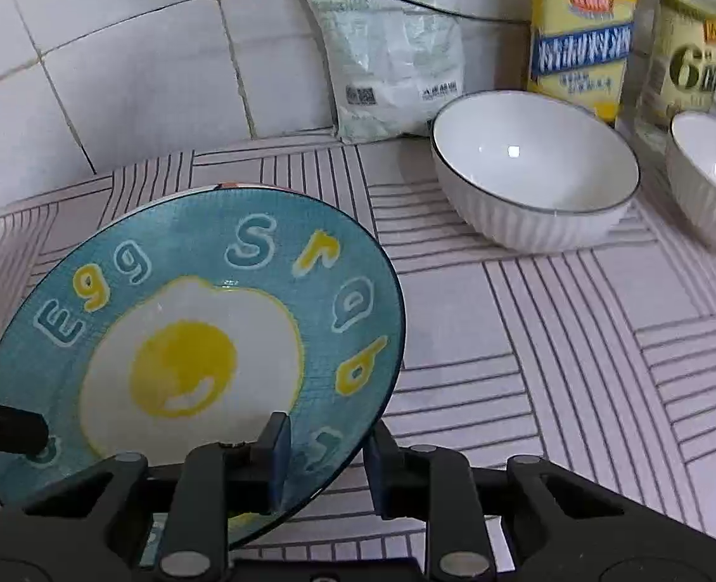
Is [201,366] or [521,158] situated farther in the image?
[521,158]

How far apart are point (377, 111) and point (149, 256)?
0.188 meters

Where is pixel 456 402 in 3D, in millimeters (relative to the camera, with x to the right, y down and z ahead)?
(46, 51, 211)

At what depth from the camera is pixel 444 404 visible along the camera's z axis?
0.693 feet

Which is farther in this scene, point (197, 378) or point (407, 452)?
point (197, 378)

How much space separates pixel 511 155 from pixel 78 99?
337 millimetres

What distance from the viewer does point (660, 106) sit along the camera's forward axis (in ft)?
1.016

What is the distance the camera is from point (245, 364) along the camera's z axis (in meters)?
0.189

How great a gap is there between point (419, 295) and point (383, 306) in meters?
0.093

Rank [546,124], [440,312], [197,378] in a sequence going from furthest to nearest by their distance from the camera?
[546,124] → [440,312] → [197,378]

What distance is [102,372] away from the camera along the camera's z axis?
194 mm

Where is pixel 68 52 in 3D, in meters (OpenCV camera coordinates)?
(-0.223, -0.194, 0.286)

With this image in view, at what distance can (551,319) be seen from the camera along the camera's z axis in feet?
0.777

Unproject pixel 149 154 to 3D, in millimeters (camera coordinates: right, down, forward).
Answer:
(-182, -123, 375)

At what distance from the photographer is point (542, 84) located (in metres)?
0.300

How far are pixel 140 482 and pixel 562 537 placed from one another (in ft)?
0.244

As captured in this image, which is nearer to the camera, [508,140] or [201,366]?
[201,366]

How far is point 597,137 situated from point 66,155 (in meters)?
0.422

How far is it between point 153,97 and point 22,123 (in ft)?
0.418

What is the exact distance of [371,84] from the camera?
11.82 inches

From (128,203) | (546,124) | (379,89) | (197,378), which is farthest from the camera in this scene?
(128,203)

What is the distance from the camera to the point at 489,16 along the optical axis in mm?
323

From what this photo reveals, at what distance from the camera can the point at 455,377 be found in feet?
0.722
